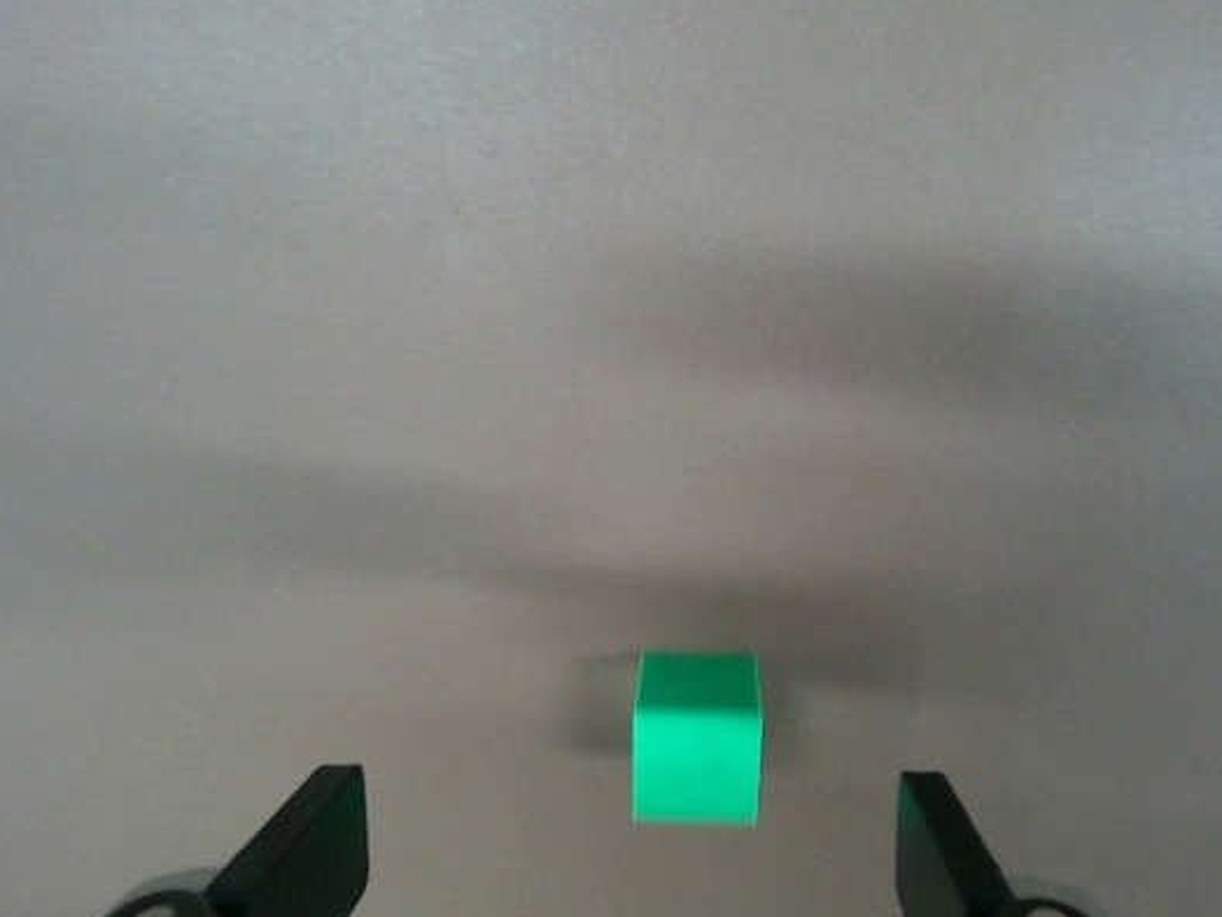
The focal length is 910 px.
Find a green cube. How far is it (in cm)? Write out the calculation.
Pixel: (696, 722)
Edge pixels: (633, 737), (761, 737)
Span in pixels = 761 − 633 = 128 px
True span ≈ 3.2 cm
Depth = focal length × true span / span in pixels = 910 × 3.2 / 128 = 22.8 cm
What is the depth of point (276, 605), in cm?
27.3
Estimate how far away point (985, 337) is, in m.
0.247
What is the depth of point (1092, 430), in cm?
25.3
